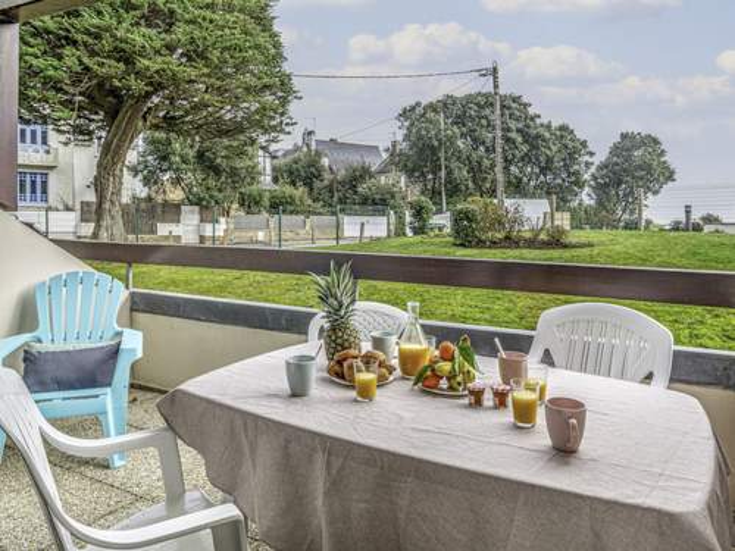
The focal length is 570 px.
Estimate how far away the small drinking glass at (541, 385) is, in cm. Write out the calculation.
Endpoints: (542, 363), (540, 404)
Real size ~ 11.0 cm
Apparent size = sqrt((542 - 540)**2 + (404 - 363)**2) = 41 px
Distance = focal length * real size / apparent size = 570 * 11.0 / 41 = 152.9 cm
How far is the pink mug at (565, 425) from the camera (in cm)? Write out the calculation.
Endpoints: (566, 397), (566, 453)
Real size ~ 11.7 cm
Apparent size = 453 - 397 = 56 px
Distance = focal length * real size / apparent size = 570 * 11.7 / 56 = 119.1 cm
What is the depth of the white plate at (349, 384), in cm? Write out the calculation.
Endpoints: (326, 378), (399, 376)
Real size ~ 21.3 cm
Apparent size = sqrt((399 - 326)**2 + (378 - 376)**2) = 73 px
Distance = focal length * real size / apparent size = 570 * 21.3 / 73 = 166.3 cm
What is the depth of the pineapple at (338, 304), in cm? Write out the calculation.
Endpoints: (331, 260), (346, 350)
Real size ~ 28.9 cm
Apparent size = sqrt((346 - 331)**2 + (350 - 260)**2) = 91 px
Distance = focal length * real size / apparent size = 570 * 28.9 / 91 = 181.0 cm
